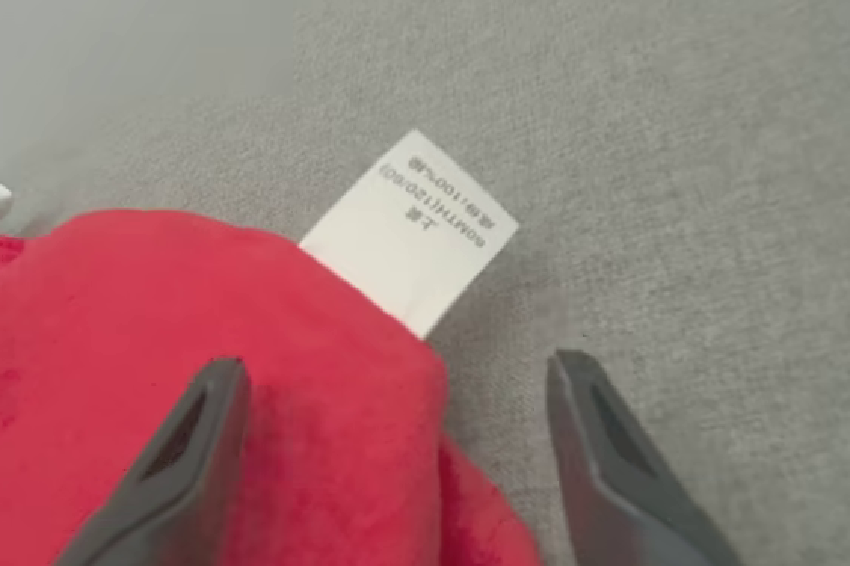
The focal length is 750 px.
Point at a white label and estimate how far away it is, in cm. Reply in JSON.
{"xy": [412, 231], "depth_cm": 12.1}
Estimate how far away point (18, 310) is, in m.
0.143
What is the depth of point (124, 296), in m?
0.137
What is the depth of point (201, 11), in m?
0.619
